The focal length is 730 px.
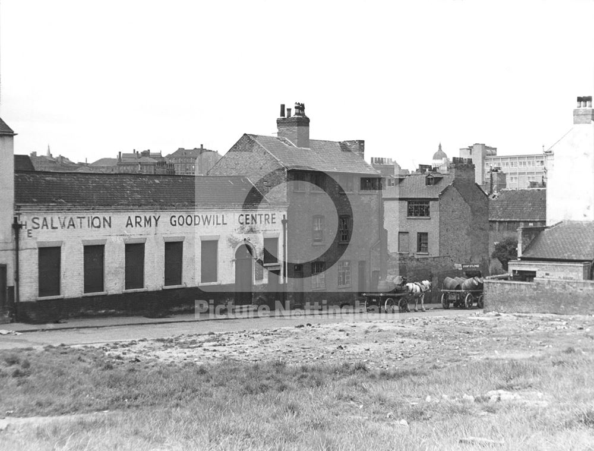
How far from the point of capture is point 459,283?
42.3m

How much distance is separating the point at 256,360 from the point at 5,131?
13916mm

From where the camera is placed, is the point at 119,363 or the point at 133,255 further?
the point at 133,255

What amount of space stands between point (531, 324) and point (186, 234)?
50.4 ft

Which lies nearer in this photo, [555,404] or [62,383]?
[555,404]

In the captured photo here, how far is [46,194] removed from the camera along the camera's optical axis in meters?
29.1

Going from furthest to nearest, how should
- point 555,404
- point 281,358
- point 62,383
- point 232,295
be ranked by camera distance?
point 232,295, point 281,358, point 62,383, point 555,404

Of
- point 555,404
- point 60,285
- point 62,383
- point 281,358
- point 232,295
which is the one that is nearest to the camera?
point 555,404

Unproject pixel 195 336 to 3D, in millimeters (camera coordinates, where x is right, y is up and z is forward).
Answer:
(-3473, -3809, 25016)

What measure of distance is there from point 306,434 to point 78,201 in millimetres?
20346

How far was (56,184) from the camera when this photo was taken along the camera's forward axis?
98.0 feet

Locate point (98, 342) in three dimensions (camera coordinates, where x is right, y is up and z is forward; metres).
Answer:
(-6.28, -3.71, 23.12)

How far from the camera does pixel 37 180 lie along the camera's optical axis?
2948 cm

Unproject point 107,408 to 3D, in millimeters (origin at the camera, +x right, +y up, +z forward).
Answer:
(-3835, -3709, 14789)

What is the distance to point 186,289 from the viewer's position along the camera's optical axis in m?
33.1

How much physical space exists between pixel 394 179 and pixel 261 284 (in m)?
30.1

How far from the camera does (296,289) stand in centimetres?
3772

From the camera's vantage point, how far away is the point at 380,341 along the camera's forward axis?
80.8 ft

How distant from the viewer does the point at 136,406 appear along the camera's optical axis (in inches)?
588

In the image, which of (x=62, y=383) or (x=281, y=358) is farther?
(x=281, y=358)

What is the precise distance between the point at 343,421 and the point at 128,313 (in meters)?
19.5

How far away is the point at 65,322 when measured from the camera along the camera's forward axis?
1112 inches

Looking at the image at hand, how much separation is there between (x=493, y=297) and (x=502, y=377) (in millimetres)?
19501
